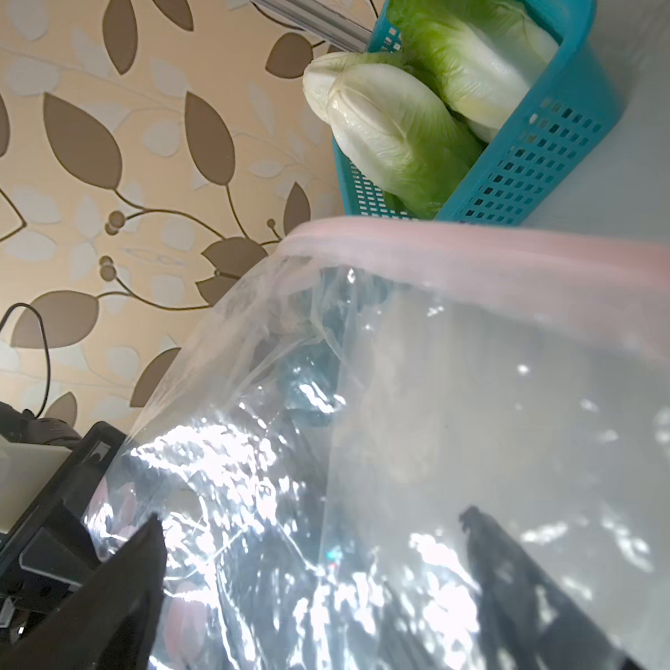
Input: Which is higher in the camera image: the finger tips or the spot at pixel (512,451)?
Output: the spot at pixel (512,451)
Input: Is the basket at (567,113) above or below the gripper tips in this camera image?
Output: above
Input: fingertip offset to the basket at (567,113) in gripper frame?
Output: right by 172 mm / up by 96 mm / forward by 228 mm
